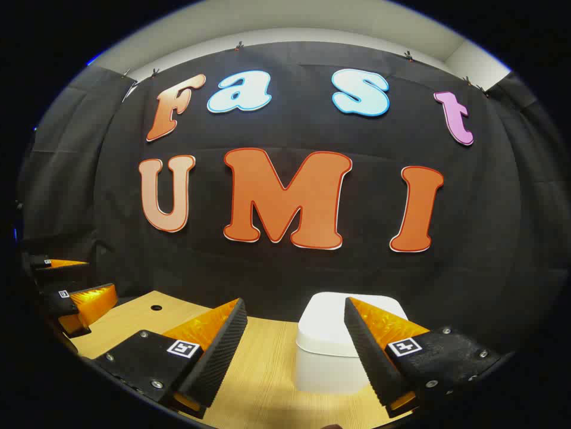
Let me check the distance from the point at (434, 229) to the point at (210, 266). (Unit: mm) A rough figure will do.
Around 768 mm.

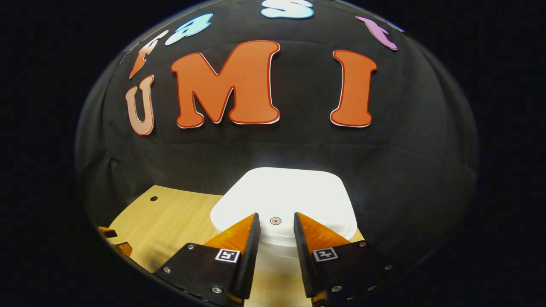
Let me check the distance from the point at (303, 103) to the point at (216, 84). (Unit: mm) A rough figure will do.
Around 258 mm.

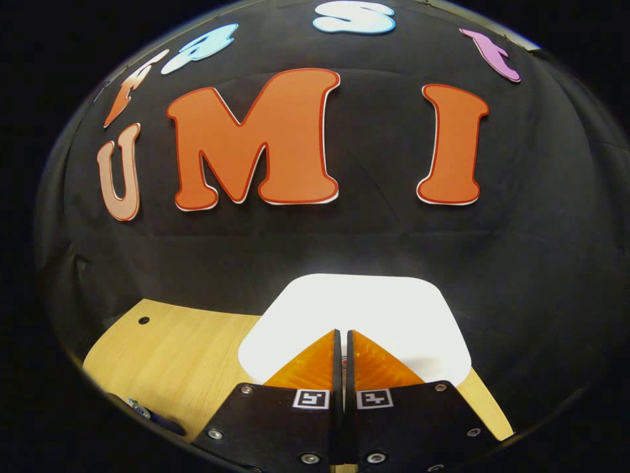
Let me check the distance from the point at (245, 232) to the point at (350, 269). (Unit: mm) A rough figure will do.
Around 245 mm.

